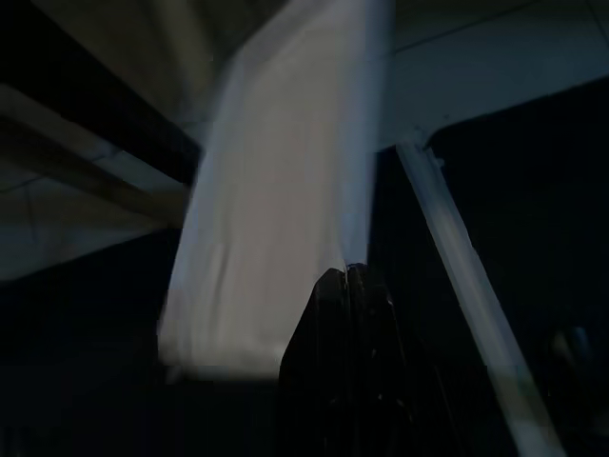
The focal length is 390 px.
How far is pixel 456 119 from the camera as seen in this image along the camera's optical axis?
68.6 centimetres

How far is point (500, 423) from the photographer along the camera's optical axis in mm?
612

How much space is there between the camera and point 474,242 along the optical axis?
652 millimetres

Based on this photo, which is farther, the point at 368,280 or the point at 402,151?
the point at 402,151

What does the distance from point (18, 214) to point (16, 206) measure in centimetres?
2.0

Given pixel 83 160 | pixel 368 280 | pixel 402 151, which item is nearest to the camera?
pixel 368 280

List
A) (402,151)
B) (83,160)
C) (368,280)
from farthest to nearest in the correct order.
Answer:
1. (402,151)
2. (83,160)
3. (368,280)

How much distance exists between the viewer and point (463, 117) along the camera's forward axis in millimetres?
685

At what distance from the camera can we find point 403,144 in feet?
2.259

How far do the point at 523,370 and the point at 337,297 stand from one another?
2.192 feet

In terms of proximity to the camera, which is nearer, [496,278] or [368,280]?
[368,280]

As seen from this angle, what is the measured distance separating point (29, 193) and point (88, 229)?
174mm

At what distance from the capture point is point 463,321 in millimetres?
637

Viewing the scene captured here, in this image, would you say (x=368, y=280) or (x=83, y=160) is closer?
(x=368, y=280)

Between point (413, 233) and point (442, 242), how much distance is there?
5.0 centimetres

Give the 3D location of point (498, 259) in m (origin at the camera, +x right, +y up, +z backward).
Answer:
(0.316, -0.056, -0.644)

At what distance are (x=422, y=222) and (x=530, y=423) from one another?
0.361m

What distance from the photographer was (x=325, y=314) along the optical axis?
81 millimetres

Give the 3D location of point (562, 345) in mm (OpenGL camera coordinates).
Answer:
(405, -190, -613)

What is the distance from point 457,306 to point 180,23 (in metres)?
0.785

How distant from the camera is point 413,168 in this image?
681mm

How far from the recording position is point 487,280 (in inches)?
25.24

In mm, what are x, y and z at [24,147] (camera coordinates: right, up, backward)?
(-315, 87, -425)
